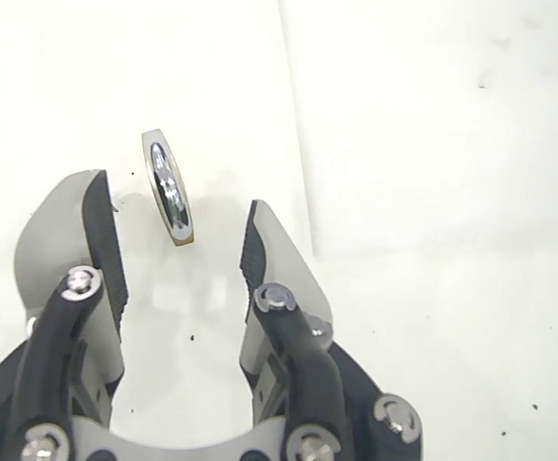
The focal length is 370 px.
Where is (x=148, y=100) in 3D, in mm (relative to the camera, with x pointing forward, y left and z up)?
(154, 57, 58)

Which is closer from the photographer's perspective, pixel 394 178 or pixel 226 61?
pixel 226 61

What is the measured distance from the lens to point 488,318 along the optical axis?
210 millimetres

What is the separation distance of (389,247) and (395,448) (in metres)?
0.124

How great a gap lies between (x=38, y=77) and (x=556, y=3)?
10.14 inches

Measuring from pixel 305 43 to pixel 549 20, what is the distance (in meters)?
0.129

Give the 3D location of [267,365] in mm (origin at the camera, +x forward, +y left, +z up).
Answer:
(86, 3, -30)

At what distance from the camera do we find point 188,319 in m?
0.168

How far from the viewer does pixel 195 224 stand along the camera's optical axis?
0.540 feet

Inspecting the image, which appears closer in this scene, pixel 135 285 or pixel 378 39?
pixel 135 285

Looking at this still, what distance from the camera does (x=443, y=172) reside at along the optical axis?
0.639ft

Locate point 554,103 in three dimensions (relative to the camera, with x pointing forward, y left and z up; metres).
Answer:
(0.208, -0.136, 0.063)

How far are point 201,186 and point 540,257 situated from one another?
174 mm

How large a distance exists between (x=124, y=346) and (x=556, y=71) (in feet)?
0.821

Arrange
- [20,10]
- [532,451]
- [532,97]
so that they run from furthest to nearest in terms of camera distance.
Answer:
1. [532,451]
2. [532,97]
3. [20,10]

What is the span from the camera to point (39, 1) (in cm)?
13.6

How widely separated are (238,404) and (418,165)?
0.141 metres

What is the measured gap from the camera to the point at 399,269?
19.4 cm

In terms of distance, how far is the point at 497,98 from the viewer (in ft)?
0.653

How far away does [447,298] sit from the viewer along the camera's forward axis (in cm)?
20.2

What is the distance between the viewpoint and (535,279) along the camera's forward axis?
0.705 ft

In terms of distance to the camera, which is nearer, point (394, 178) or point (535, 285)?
point (394, 178)

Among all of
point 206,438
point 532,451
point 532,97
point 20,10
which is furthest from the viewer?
point 532,451
